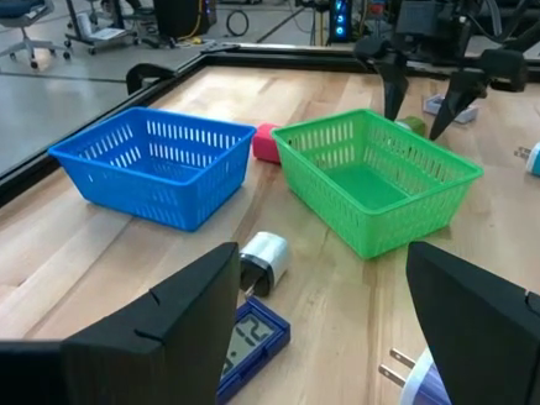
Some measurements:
**wrist camera: gripper needs up or down to point at the blue clock at (x=260, y=331)?
A) down
B) up**
A

**quick check: the blue clock at (x=260, y=331) left or right of the tool tip
A) left
B) right**
A

**The blue clock at (x=260, y=331): how far in front of the fingers, along the direction the hand points?
A) 0.060 m
B) 0.227 m
C) 0.093 m
D) 0.145 m**
C

